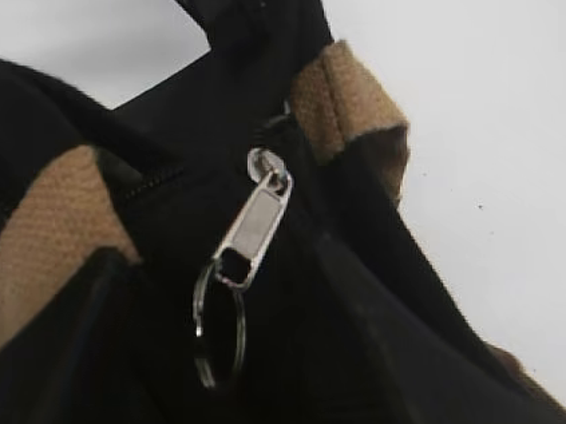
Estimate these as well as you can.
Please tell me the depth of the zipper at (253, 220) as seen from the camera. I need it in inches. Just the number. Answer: 5.3
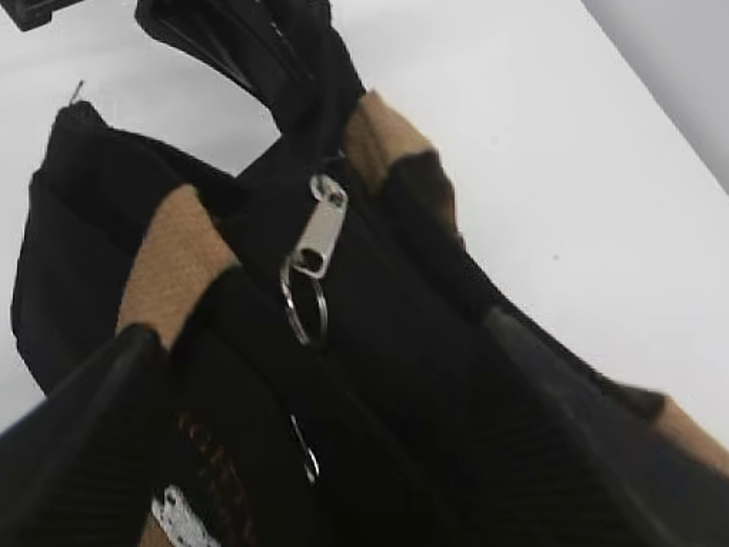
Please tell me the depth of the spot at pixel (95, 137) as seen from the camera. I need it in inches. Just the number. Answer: 7.1
